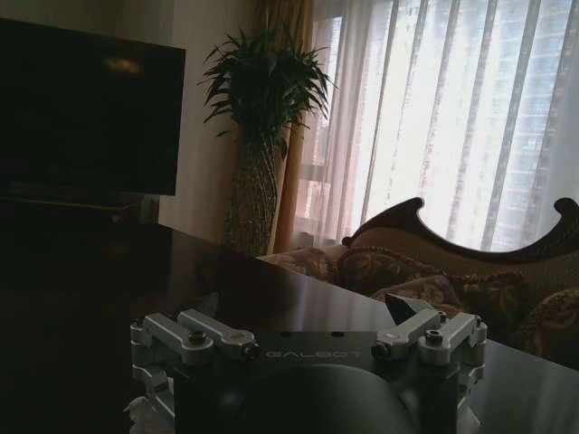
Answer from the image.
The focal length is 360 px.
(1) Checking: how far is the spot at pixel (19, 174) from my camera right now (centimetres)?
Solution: approximately 208.0 cm
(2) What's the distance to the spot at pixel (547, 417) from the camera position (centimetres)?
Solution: approximately 25.5 cm
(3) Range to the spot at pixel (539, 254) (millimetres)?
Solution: approximately 1326 mm
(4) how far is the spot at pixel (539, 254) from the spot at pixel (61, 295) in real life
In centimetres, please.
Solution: approximately 153.4 cm
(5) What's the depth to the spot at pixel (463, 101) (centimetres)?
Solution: approximately 199.9 cm
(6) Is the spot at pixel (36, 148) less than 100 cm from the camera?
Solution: no
